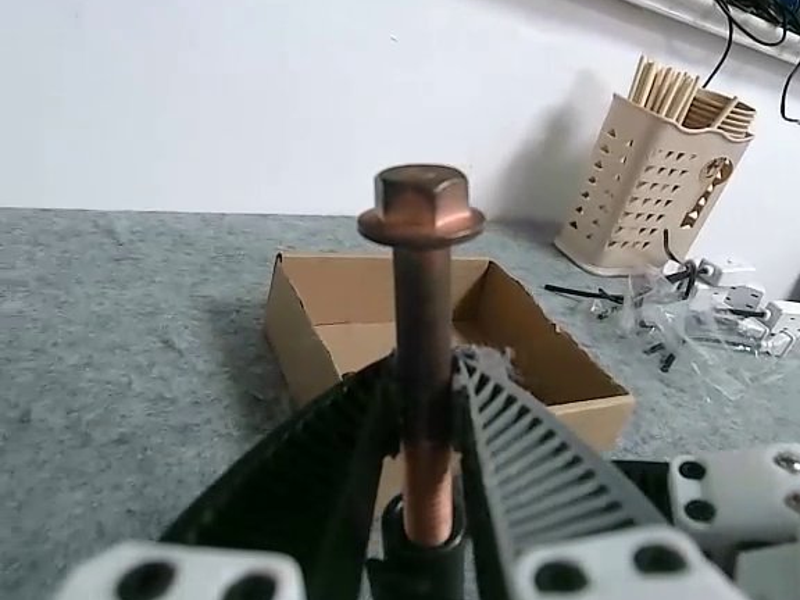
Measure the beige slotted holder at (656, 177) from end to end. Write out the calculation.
Physical span ≈ 15.5 cm
Edge pixels: (619, 274), (679, 125)
Apparent span = √((679 - 619)² + (274 - 125)²) = 161 px
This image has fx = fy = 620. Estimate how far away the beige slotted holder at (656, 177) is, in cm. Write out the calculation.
Distance from the camera = focal length · physical span / apparent span = 620 · 15.5 / 161 = 59.7 cm
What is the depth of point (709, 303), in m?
0.577
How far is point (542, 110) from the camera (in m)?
0.625
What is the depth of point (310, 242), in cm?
49.8
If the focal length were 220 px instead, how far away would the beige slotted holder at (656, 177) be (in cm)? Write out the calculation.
Distance from the camera = focal length · physical span / apparent span = 220 · 15.5 / 161 = 21.2 cm
